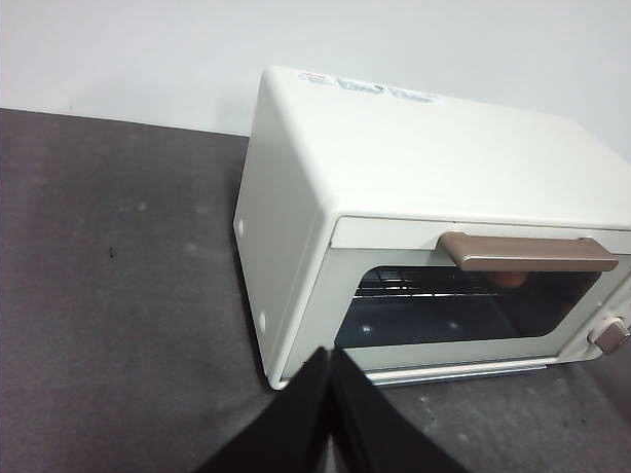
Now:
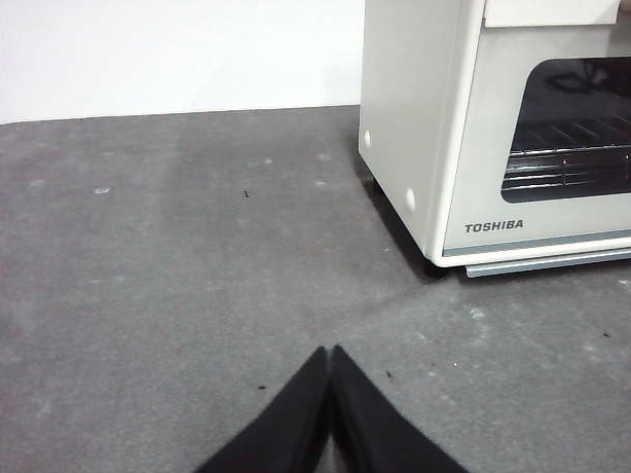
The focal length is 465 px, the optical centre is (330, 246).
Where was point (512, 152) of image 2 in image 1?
[346, 319]
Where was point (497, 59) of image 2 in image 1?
[338, 266]
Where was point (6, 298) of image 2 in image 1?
out of view
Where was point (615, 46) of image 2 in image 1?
[433, 260]
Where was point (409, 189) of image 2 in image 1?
[263, 313]
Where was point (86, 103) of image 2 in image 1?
out of view
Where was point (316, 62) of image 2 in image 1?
[211, 92]
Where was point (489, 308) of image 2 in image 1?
hidden
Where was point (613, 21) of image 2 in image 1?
[432, 248]
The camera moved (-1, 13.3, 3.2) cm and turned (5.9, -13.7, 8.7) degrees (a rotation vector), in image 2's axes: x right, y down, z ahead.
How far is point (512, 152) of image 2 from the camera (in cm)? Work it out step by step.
In image 1: (346, 319)
Lens distortion: small
With the camera's turn undone = (346, 319) rotated by (-5.9, 13.7, -8.7) degrees = (477, 361)
Disparity in y = 361 - 152 = 209 px
Pixels from centre = 361 - 246 = 115 px
Depth = (focal length * move down - pixels from centre * move ahead) / disparity = (465 * 13.3 - 115 * 3.2) / 209 = (6184.5 - 368) / 209 = 5816.5 / 209 = 27.8 cm
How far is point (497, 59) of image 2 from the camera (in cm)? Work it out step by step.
In image 1: (338, 266)
Lens distortion: small
With the camera's turn undone = (338, 266) rotated by (-5.9, 13.7, -8.7) degrees = (459, 306)
Disparity in y = 306 - 59 = 247 px
Pixels from centre = 306 - 246 = 60 px
Depth = (focal length * move down - pixels from centre * move ahead) / disparity = (465 * 13.3 - 60 * 3.2) / 247 = (6184.5 - 192) / 247 = 5992.5 / 247 = 24.3 cm
